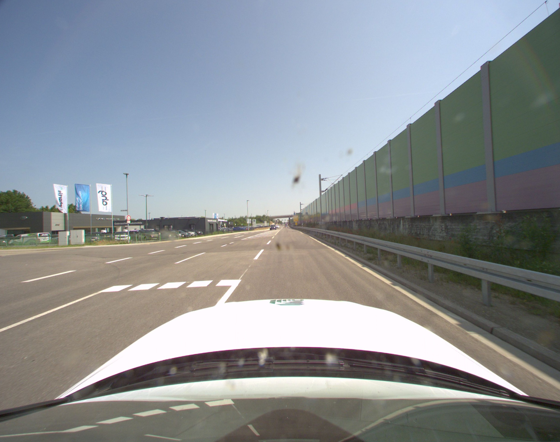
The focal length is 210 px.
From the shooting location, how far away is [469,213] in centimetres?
745

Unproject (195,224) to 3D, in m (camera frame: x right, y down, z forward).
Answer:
(-20.88, 1.17, 49.47)

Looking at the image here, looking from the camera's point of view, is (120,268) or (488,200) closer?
(488,200)

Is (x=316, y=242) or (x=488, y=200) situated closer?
(x=488, y=200)

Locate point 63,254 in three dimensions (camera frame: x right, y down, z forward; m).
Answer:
(-14.59, 2.31, 13.89)

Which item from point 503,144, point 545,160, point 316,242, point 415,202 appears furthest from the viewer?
point 316,242

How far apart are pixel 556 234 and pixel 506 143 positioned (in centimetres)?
281

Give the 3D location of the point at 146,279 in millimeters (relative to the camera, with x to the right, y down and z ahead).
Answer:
(-3967, 1710, 6066)

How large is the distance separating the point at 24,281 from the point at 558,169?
15379 mm

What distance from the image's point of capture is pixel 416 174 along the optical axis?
33.4ft

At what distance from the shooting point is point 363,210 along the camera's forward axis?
1708cm

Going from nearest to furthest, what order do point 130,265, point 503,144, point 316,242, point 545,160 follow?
point 545,160, point 503,144, point 130,265, point 316,242

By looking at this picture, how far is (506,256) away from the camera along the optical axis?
5377mm

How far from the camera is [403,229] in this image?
1086 centimetres

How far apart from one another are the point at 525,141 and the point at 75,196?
39664mm

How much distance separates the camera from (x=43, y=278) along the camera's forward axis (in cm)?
726

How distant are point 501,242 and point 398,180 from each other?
725cm

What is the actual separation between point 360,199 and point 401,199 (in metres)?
6.25

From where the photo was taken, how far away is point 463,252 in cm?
580

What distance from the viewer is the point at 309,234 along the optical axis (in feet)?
80.2

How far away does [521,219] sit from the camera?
513 centimetres

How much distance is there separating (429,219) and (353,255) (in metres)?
3.63

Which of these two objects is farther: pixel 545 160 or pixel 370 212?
pixel 370 212
